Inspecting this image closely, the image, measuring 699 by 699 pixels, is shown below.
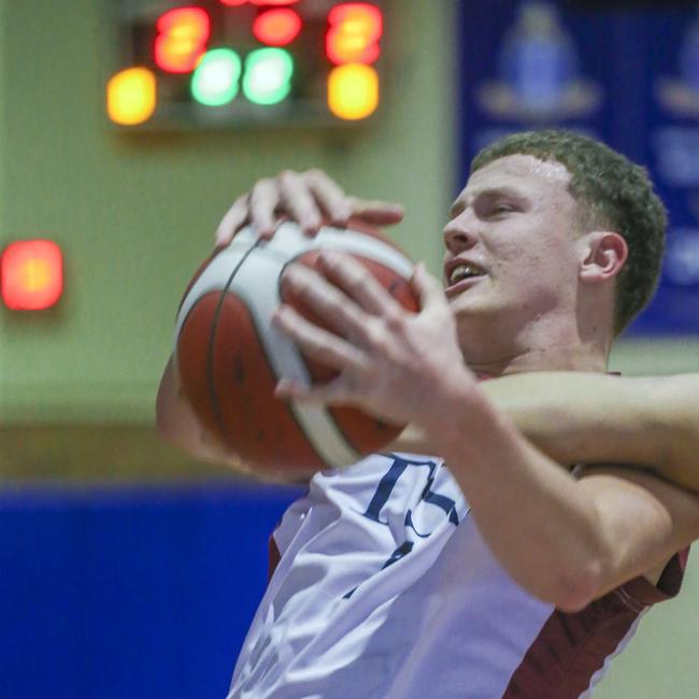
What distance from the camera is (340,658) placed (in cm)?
418

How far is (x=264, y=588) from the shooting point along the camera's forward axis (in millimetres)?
6855

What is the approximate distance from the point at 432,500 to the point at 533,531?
3.51 feet

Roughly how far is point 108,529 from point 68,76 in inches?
207

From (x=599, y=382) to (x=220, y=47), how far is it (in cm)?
673

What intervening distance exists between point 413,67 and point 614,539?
25.7 feet

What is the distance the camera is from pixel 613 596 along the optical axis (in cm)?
422

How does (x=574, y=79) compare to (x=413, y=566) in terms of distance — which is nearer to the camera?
(x=413, y=566)

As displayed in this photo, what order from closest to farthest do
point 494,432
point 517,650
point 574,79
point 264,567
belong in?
1. point 494,432
2. point 517,650
3. point 264,567
4. point 574,79

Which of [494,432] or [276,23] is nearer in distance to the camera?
[494,432]

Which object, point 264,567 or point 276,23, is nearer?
point 264,567

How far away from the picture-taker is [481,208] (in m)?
4.73

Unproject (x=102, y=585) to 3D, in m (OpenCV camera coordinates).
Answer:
(-0.61, 0.59, 7.19)

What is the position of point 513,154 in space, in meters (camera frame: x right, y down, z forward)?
(0.28, -0.33, 4.91)

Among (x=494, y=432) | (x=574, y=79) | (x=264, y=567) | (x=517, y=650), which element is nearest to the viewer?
(x=494, y=432)

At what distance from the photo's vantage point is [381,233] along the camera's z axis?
3.80 metres

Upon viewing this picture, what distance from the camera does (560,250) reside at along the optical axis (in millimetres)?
4695

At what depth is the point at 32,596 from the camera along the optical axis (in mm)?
7227

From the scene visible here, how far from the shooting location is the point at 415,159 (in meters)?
11.3

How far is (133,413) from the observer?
456 inches

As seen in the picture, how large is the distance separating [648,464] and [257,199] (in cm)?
71

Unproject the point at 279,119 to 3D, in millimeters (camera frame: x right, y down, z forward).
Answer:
(-273, -891, 11250)

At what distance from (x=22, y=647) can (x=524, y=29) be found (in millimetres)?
4190
